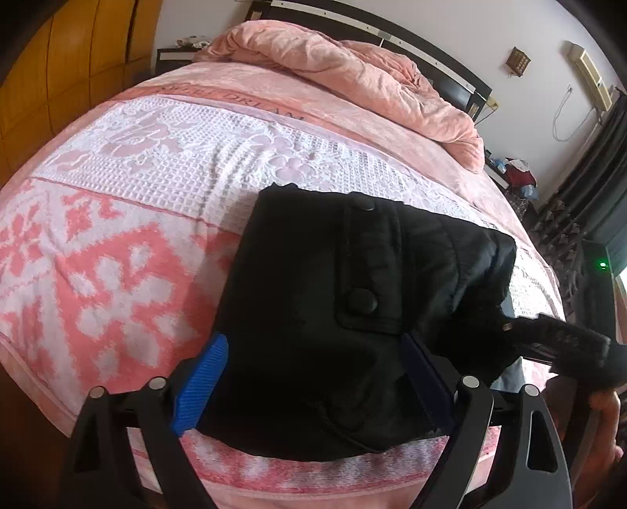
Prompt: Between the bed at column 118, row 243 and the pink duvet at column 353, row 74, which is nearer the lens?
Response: The bed.

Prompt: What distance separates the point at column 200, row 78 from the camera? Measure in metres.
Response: 0.515 m from the camera.

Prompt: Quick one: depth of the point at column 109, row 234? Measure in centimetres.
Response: I'd say 18.6 cm.

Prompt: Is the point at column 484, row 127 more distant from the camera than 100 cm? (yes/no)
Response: Yes.

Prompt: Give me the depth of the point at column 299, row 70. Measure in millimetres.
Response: Roughly 725 mm.

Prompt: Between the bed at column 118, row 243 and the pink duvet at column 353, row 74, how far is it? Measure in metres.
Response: They're about 0.890 m apart.

